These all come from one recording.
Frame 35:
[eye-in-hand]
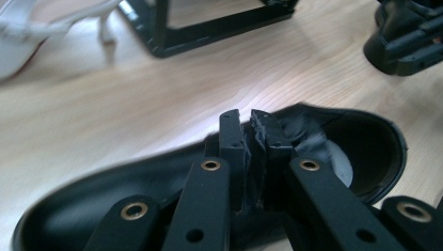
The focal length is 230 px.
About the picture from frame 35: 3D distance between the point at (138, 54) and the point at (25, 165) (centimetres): 15.6
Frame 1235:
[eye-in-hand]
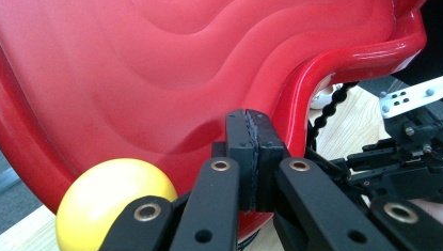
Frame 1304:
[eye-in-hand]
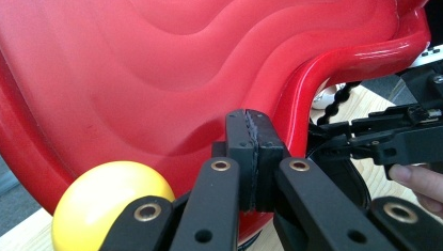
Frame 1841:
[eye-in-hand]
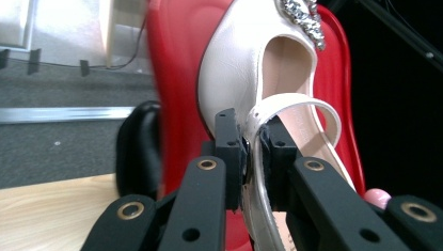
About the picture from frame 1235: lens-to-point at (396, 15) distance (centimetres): 19.9
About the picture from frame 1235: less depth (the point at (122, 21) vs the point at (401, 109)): point at (122, 21)
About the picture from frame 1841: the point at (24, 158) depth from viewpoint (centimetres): 103.9
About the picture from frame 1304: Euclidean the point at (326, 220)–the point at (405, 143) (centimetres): 19.1
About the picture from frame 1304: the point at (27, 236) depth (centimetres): 36.8
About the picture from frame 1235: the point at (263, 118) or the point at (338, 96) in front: point at (263, 118)
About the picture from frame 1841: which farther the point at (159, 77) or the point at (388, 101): point at (388, 101)
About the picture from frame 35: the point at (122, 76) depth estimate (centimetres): 25.1
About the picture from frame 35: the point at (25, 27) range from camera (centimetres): 19.0
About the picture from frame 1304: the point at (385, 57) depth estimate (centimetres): 16.3
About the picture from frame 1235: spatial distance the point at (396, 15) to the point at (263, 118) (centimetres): 18.9
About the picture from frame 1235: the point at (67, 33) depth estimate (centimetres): 10.9
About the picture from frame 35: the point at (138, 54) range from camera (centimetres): 27.1
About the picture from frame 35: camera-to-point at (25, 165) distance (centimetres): 18.5
